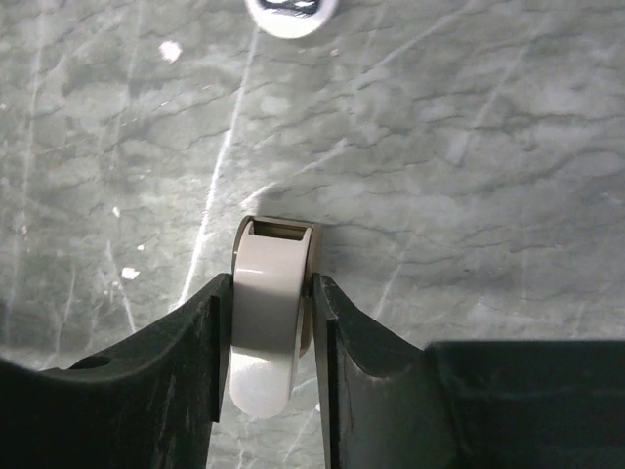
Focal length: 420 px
Taking depth into account, the surface at (476, 81) and the surface at (306, 143) are 2 inches apart.
The surface at (476, 81) lies at roughly 5 inches from the camera.
Between the surface at (337, 321) and the surface at (342, 183), the object deeper in the scene is the surface at (342, 183).
The surface at (23, 146) is at a depth of 6 inches.
The range from the camera to the surface at (132, 185) is 6 inches.
The image puts the surface at (306, 143) at a depth of 6 inches.
The segment joining the surface at (337, 321) and the surface at (125, 371) has a length of 2 inches.
The actual distance between the surface at (342, 183) and the surface at (132, 185) is close to 3 inches.
